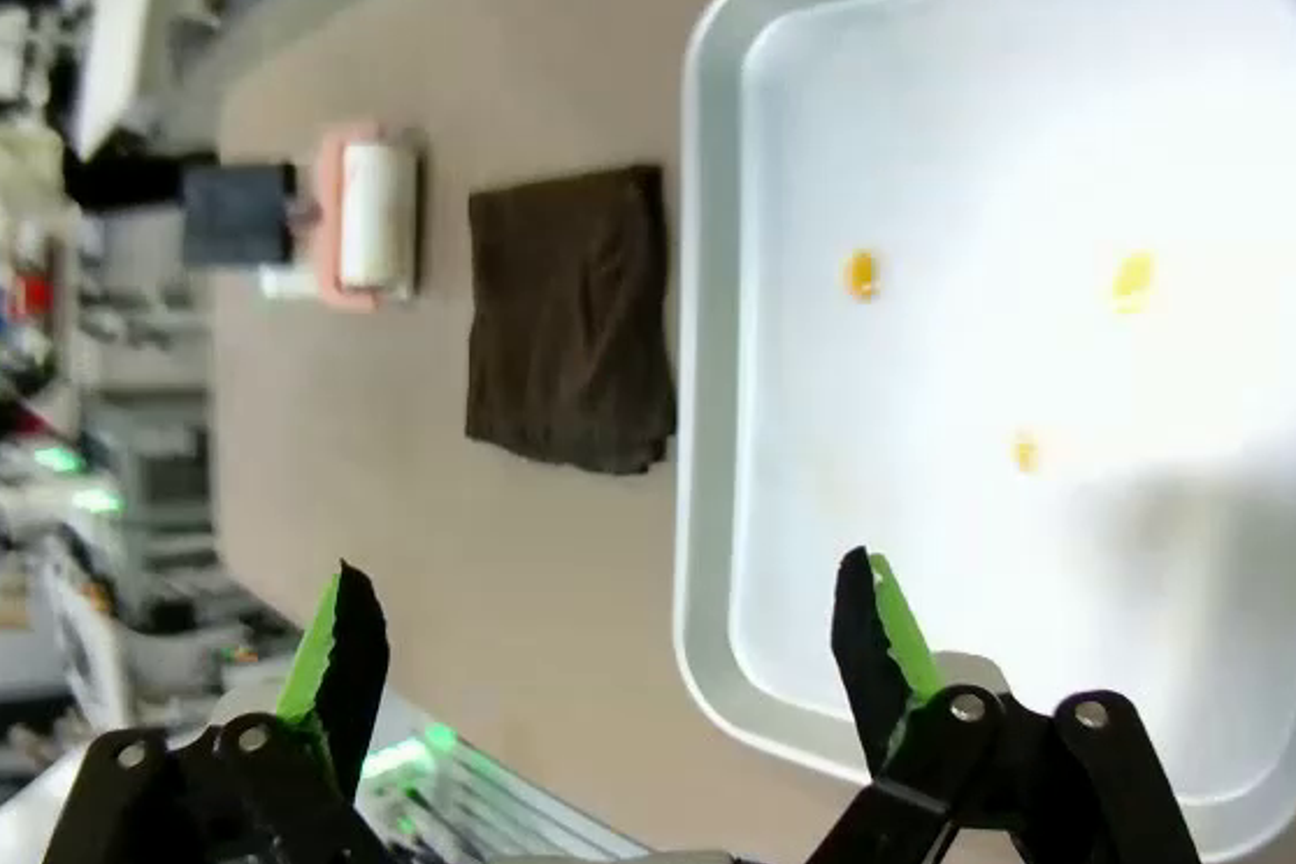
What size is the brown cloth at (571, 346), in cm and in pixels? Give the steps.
True span ~ 16.0 cm
Endpoints: (571, 180), (571, 463)
Apparent span = 463 - 180 = 283 px
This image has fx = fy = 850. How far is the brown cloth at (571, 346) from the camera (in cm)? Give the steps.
Depth = focal length * true span / apparent span = 850 * 16.0 / 283 = 48.1 cm
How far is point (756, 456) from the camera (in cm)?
38.9
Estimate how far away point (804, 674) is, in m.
0.363
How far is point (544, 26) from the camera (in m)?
0.511
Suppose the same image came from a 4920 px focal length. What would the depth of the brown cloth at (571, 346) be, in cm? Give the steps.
Depth = focal length * true span / apparent span = 4920 * 16.0 / 283 = 278.2 cm
